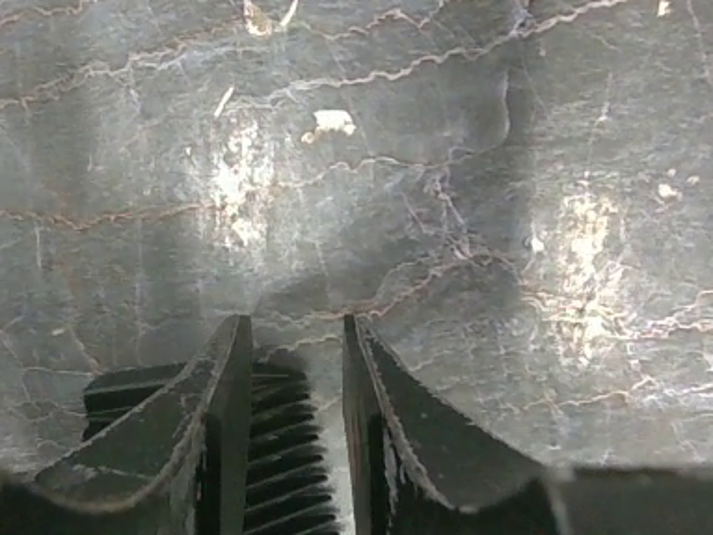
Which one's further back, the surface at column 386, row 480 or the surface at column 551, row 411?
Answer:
the surface at column 551, row 411
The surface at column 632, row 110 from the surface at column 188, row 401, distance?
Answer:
0.095 m
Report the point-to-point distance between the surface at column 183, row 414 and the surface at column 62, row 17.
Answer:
0.098 m
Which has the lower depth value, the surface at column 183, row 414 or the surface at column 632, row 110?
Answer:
the surface at column 183, row 414
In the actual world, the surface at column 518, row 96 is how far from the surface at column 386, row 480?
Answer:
0.079 m
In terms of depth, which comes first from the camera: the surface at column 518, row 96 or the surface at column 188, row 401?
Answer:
the surface at column 188, row 401
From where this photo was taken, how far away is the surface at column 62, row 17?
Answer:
0.148 m
